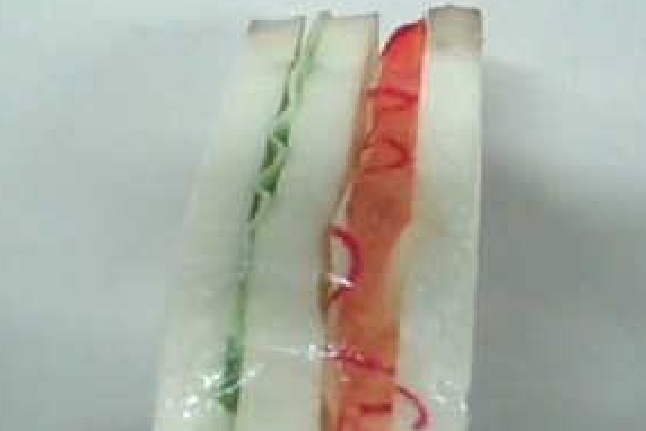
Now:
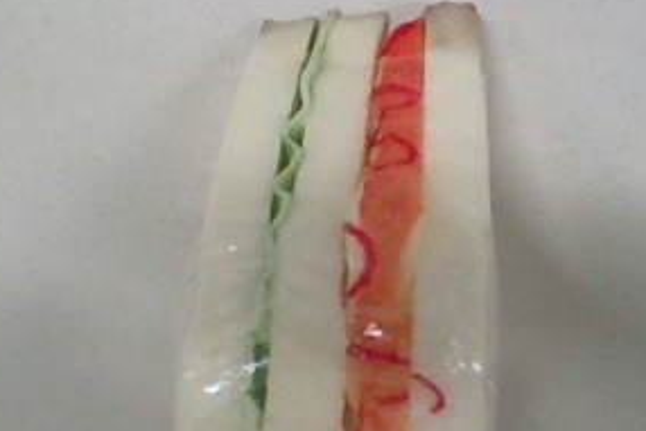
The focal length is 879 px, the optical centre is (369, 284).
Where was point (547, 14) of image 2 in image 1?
[605, 54]
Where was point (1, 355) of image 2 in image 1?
[152, 366]
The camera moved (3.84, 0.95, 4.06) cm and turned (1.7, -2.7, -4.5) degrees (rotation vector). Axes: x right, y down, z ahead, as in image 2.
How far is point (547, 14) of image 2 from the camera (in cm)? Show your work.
Same point in image 1: (605, 54)
Lens distortion: small
Without the rotation = (605, 54) rotated by (-1.7, 2.7, 4.5) degrees = (665, 99)
Parallax in x = 665 - 547 = 118 px
Pixels from centre = 665 - 369 = 296 px
Depth = (focal length × move right - pixels from centre × move ahead) / parallax = (879 × 3.84 - 296 × 4.06) / 118 = (3375.36 - 1201.76) / 118 = 2173.6 / 118 = 18.4 cm
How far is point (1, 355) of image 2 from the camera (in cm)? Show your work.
Same point in image 1: (152, 366)
Lens distortion: small
Without the rotation = (152, 366) rotated by (-1.7, 2.7, 4.5) degrees = (188, 376)
Parallax in x = 188 - 1 = 187 px
Pixels from centre = 188 - 369 = -181 px
Depth = (focal length × move right - pixels from centre × move ahead) / parallax = (879 × 3.84 - (-181) × 4.06) / 187 = (3375.36 - (-734.86)) / 187 = 4110.22 / 187 = 22.0 cm
